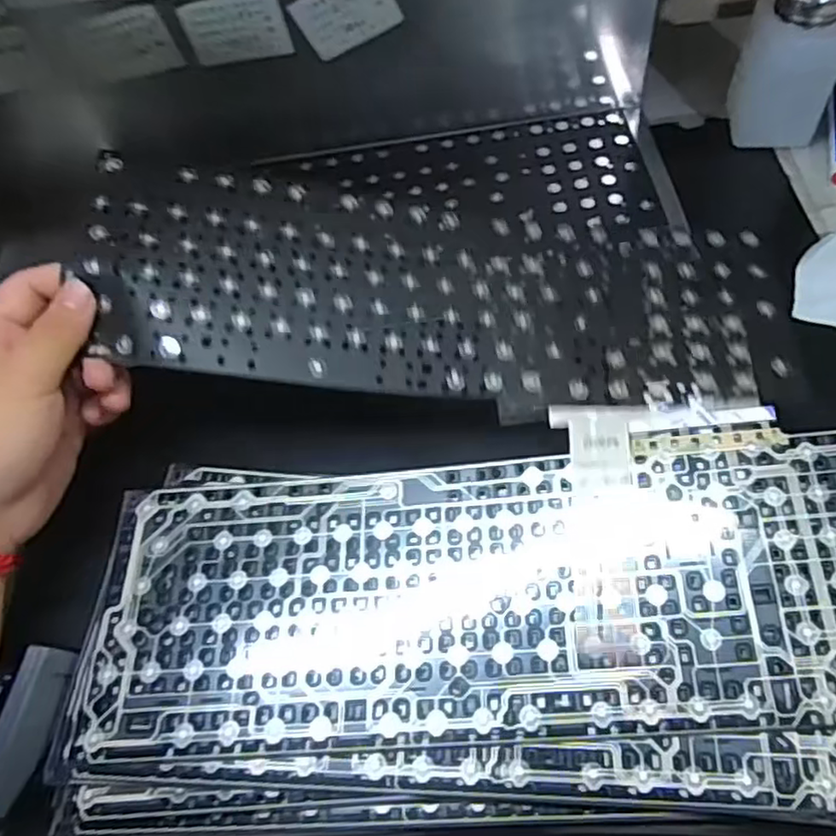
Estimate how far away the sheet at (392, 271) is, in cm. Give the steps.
Edges: (73, 261), (789, 345)
True size ≈ 37.8 cm
Size in pixels = √((789 − 73)² + (345 − 261)²) = 721 px
Focal length ≈ 660 px
Depth = focal length × true size ÷ size in pixels = 660 × 37.8 ÷ 721 = 34.6 cm
